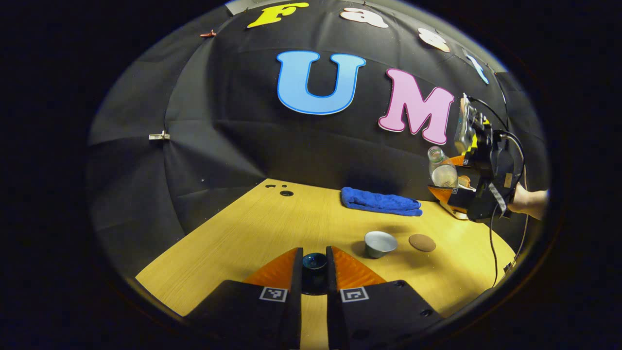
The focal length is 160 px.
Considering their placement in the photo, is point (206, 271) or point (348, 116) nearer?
point (206, 271)

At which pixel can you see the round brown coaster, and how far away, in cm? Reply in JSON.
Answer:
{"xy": [422, 242], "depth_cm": 33.3}

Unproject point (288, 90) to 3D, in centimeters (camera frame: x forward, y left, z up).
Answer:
(48.3, 8.3, 37.2)

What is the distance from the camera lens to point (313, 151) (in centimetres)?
61.3

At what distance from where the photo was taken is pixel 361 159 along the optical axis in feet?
1.960

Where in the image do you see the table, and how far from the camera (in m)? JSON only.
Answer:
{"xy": [233, 243], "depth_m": 0.285}

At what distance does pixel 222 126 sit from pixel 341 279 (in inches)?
28.96

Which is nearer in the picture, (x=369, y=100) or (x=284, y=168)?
(x=369, y=100)

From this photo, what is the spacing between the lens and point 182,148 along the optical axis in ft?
1.608

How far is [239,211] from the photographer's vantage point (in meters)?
0.423

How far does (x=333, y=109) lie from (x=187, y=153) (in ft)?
2.103

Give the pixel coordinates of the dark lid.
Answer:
(314, 262)

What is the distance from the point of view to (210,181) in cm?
62.0

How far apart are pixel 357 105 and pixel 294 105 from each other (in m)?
0.231

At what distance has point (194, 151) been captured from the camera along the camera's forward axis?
53.4cm

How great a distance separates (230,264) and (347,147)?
56.6cm

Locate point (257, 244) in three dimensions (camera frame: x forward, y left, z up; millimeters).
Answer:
(299, 118, -163)

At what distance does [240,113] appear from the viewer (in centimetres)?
55.0

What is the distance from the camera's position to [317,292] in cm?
9.0

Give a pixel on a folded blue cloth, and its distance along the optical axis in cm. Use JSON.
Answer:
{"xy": [379, 201], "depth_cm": 59.0}

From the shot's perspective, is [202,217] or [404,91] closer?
[404,91]

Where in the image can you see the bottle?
(441,168)
